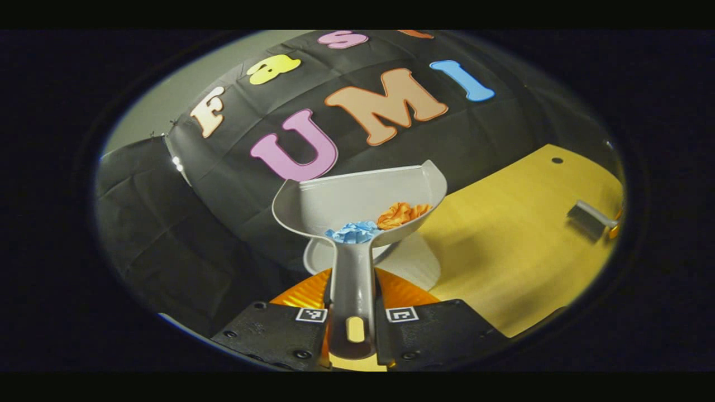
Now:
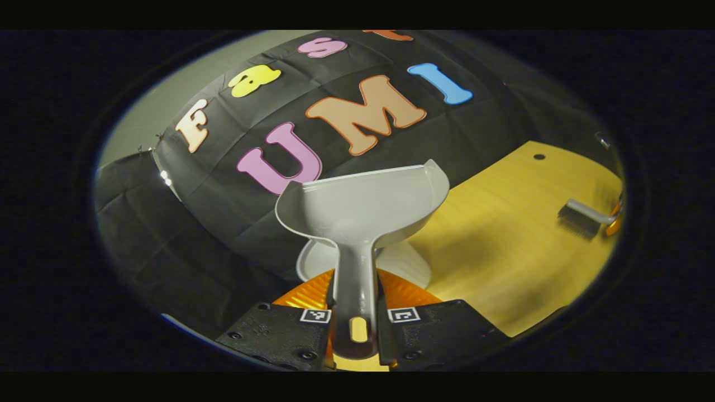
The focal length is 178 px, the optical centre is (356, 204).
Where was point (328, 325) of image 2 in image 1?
on the gripper
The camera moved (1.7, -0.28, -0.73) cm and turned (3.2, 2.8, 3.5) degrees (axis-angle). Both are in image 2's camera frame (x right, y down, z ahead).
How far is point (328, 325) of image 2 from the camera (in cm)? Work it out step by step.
In image 1: it moves with the camera, so can't triangulate
Depth by eye ≈ 5.9 cm
